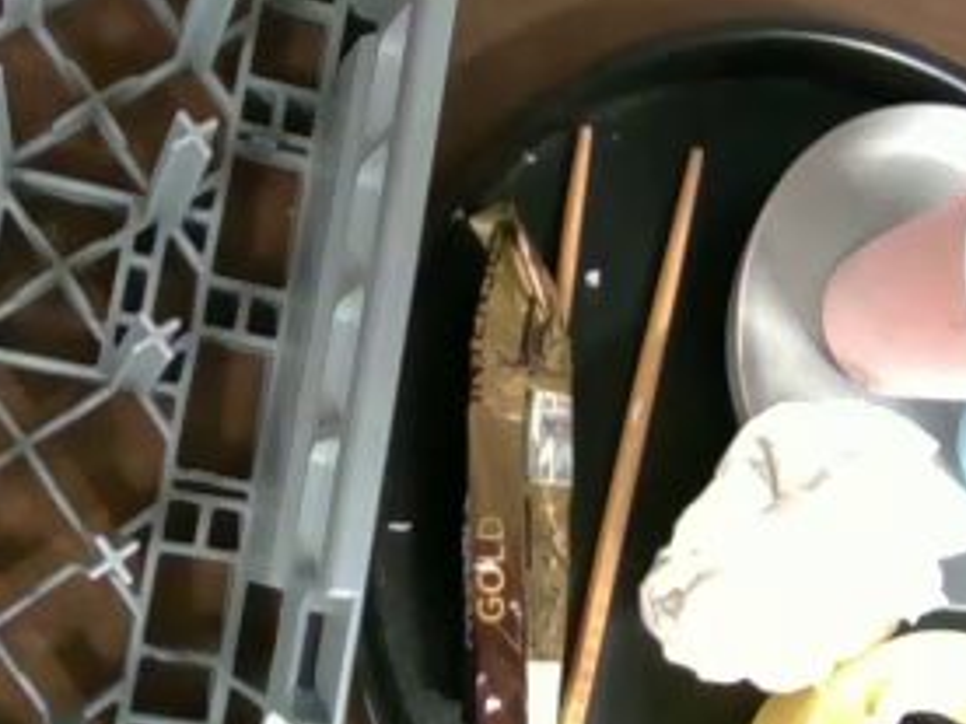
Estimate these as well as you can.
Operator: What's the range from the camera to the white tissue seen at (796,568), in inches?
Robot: around 14.0in
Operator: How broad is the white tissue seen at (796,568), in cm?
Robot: around 7.3cm
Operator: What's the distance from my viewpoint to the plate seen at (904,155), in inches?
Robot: around 16.5in
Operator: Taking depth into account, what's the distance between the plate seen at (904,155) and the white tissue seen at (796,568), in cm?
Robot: around 16.9cm
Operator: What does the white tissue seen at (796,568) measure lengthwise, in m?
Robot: around 0.106m
